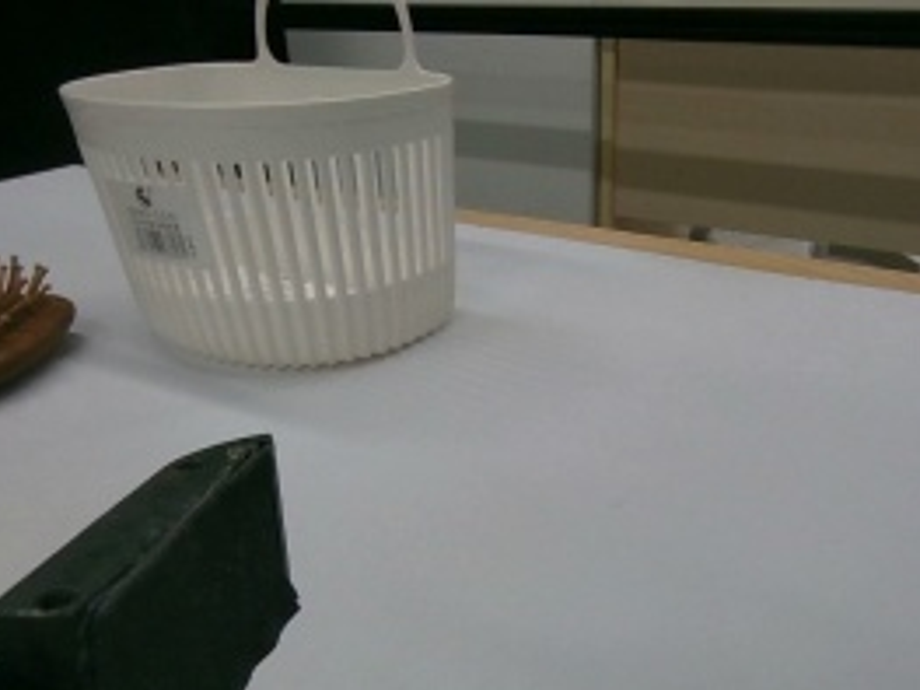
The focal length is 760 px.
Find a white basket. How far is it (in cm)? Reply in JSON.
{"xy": [271, 166], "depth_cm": 25.9}
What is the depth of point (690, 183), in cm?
144.7
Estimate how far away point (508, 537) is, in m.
0.214
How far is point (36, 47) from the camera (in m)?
1.315
